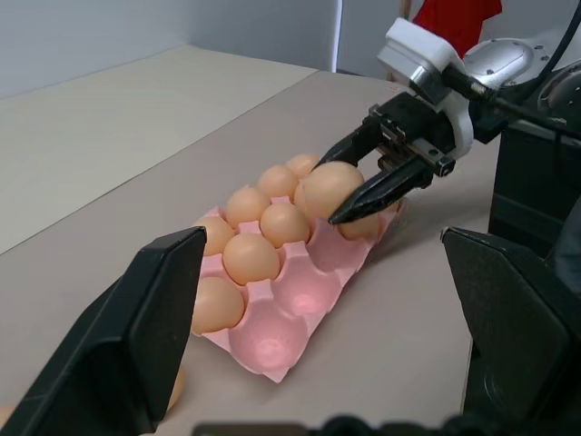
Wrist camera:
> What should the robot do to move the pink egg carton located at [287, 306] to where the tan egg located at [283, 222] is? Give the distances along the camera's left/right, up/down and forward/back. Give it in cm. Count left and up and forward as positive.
(0.3, 5.9, 2.5)
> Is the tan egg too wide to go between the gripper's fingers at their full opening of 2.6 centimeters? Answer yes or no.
yes
